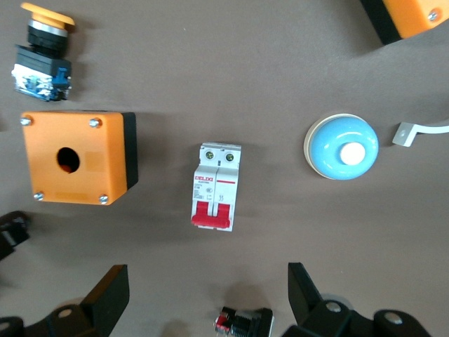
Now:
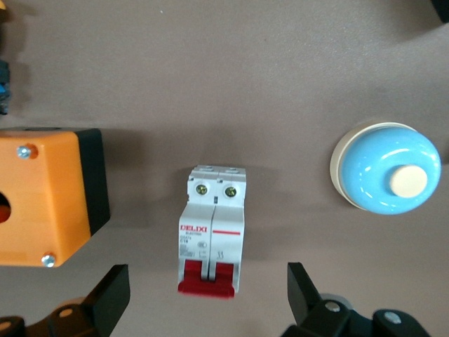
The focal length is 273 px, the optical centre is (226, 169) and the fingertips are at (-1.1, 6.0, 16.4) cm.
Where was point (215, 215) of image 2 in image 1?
[218, 171]
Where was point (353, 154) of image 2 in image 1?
[318, 136]
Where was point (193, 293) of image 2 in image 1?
[201, 223]
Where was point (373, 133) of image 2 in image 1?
[333, 120]
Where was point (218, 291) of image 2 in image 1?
[219, 221]
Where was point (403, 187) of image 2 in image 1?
[349, 157]
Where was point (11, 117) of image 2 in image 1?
[70, 102]
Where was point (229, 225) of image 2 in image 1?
[228, 177]
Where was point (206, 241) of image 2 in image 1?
[212, 187]
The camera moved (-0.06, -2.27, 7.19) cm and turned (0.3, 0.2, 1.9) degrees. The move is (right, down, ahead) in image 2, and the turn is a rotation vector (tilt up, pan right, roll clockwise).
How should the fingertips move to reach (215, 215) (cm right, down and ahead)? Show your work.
Match in image 1: (218, 171)
Lens distortion: small
With the camera's turn undone = (218, 171) rotated by (-0.3, -0.2, -1.9) degrees = (217, 173)
Parallax in y = 173 - 215 = -42 px
Pixels from centre = 173 - 169 = 4 px
Depth = (focal length * move down - pixels from centre * move ahead) / parallax = (273 * (-2.27) - 4 * 7.19) / (-42) = (-619.71 - 28.76) / (-42) = -648.47 / (-42) = 15.4 cm
Right of the camera = (x - centre x) * depth / focal length = (215 - 226) * 15.4 / 273 = -0.6 cm
Down from the camera = (y - centre y) * depth / focal length = (215 - 169) * 15.4 / 273 = 2.6 cm
From the fingertips = (right, down, depth) - fingertips = (-0.6, 2.6, 15.4) - (-1.1, 6.0, 16.4) = (0.5, -3.4, -1.0) cm
Between the fingers? no
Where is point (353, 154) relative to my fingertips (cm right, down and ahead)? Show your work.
Match in image 1: (318, 136)
Lens distortion: small
With the camera's turn undone = (318, 136) rotated by (-0.3, -0.2, -1.9) degrees = (316, 134)
Parallax in x = 316 - 353 = -37 px
Pixels from centre = 316 - 226 = 90 px
Depth = (focal length * move right - pixels from centre * move ahead) / parallax = (273 * (-0.06) - 90 * 7.19) / (-37) = (-16.38 - 647.1) / (-37) = -663.48 / (-37) = 17.9 cm
Right of the camera = (x - centre x) * depth / focal length = (353 - 226) * 17.9 / 273 = 8.3 cm
Down from the camera = (y - centre y) * depth / focal length = (154 - 169) * 17.9 / 273 = -1.0 cm
From the fingertips = (right, down, depth) - fingertips = (8.3, -1.0, 17.9) - (-1.1, 6.0, 16.4) = (9.4, -7.0, 1.5) cm
Between the fingers? no
